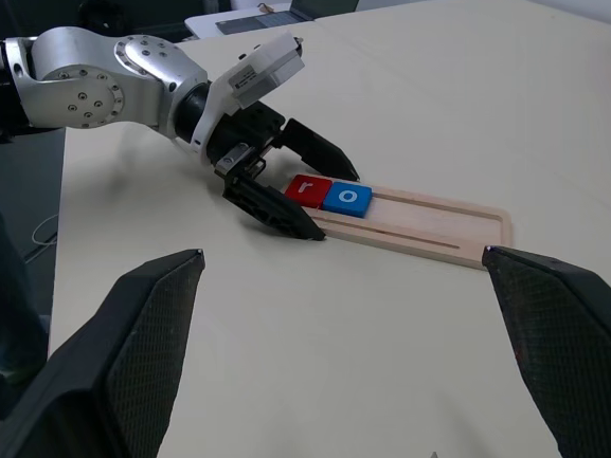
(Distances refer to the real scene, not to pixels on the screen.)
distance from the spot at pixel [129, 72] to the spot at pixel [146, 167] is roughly 8.8 centimeters
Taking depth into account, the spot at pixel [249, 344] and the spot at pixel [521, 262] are 16.4 centimeters apart.
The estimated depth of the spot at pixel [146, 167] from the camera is 35.7 centimeters.
